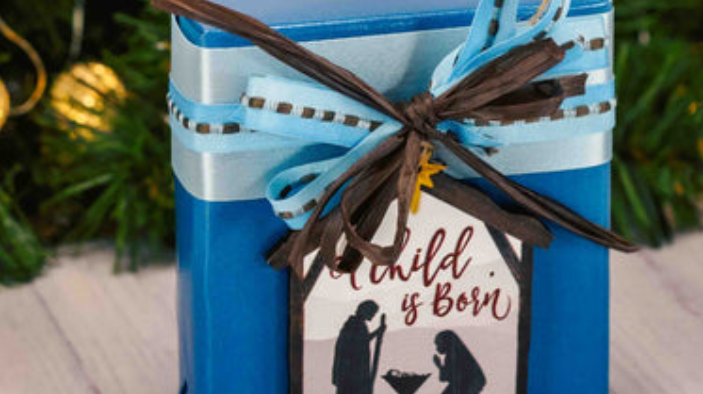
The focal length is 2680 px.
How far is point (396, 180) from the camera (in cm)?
65.1
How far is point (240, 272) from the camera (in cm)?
65.7
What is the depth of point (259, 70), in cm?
64.0
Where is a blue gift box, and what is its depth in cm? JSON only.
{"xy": [268, 298], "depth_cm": 66.1}
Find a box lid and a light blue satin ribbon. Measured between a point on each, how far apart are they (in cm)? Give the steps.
Box lid: pixel (374, 6), depth: about 65.3 cm
Light blue satin ribbon: pixel (370, 129), depth: about 65.0 cm
Offset in the image plane: about 3.0 cm
Depth offset = 65.3 - 65.0 = 0.3 cm
Distance = sqrt(offset in the image plane^2 + depth offset^2) = sqrt(3.0^2 + 0.3^2) = 3.0 cm
